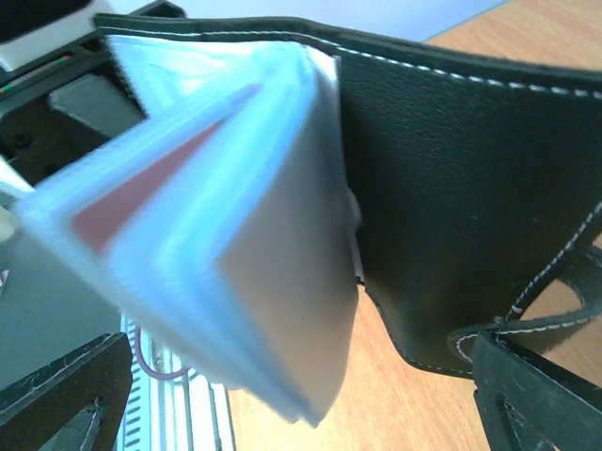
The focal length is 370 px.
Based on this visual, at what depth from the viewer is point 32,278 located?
1.986 ft

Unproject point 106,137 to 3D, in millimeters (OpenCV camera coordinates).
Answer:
(-69, -31, 133)

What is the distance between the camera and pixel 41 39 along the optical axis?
0.14 metres

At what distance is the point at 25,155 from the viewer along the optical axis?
14.5 cm

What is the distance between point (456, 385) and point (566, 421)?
29.8 cm

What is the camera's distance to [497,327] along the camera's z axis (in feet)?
0.30

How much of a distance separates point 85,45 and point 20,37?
21 millimetres

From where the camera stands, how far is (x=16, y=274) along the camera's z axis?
24.59 inches

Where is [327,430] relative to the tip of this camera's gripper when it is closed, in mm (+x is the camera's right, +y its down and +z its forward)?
(26, 157, 240)

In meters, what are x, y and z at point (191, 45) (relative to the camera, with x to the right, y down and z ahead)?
(-0.029, -0.048, 0.099)

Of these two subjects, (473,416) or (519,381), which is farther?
(473,416)

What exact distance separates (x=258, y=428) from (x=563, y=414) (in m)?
0.35

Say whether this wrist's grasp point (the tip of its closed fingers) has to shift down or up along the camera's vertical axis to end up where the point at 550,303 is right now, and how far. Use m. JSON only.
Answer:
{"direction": "down", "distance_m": 0.039}

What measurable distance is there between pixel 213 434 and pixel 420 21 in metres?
0.73

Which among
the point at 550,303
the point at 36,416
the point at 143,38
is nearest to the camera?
the point at 36,416

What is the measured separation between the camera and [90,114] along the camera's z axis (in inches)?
5.27

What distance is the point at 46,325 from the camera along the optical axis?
0.53m

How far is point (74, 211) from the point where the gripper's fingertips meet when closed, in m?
0.06

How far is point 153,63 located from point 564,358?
36.8 cm

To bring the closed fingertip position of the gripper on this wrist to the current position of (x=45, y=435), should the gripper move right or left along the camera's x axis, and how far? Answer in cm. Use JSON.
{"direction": "left", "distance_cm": 4.5}

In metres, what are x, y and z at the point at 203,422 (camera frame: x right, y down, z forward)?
(-0.098, 0.206, 0.378)

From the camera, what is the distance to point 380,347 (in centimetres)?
36.3

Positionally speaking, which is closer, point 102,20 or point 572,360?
point 102,20

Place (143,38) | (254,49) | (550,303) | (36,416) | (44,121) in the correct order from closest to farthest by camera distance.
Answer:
1. (36,416)
2. (254,49)
3. (143,38)
4. (44,121)
5. (550,303)

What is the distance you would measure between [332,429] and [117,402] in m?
0.30

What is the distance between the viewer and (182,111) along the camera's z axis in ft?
0.26

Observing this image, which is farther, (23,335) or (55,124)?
(23,335)
